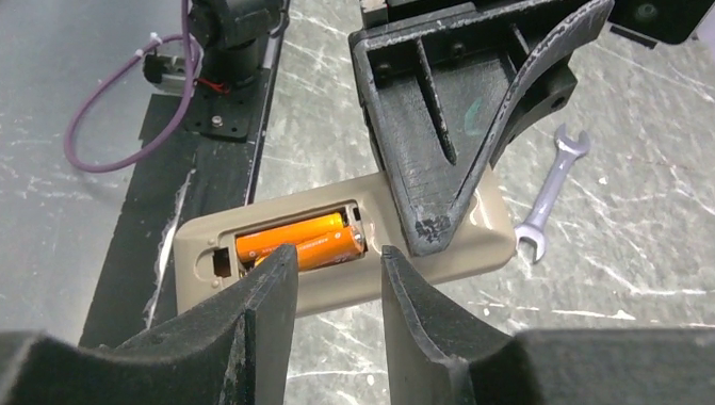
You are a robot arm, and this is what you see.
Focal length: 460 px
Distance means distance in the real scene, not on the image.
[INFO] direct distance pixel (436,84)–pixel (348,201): 5.7 centimetres
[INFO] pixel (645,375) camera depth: 3.2 centimetres
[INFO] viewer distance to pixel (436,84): 18.1 centimetres
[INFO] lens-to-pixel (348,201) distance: 17.9 centimetres
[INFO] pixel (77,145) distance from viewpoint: 48.3 centimetres
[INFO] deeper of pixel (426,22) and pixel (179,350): pixel (426,22)
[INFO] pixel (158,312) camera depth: 41.9 centimetres
